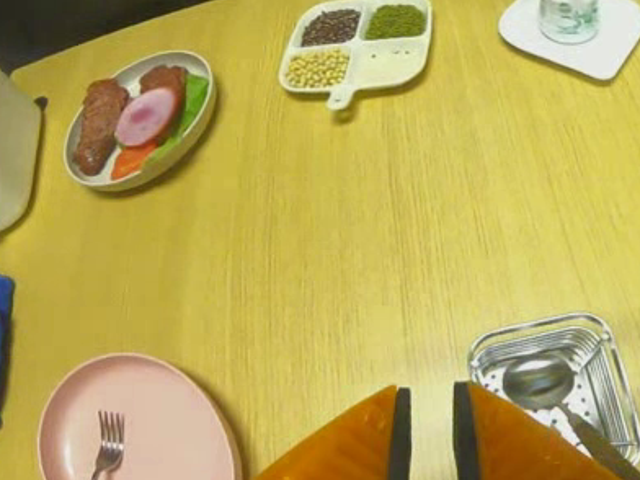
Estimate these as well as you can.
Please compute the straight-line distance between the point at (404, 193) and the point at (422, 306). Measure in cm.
11.5 centimeters
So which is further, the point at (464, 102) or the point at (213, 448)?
The point at (464, 102)
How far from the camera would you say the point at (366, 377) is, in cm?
36.1 centimeters
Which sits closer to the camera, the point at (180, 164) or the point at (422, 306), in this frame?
The point at (422, 306)
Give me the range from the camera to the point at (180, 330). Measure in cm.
43.2 centimeters
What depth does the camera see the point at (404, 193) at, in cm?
43.5 centimeters
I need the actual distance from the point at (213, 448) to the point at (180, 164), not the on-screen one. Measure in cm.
32.5 centimeters
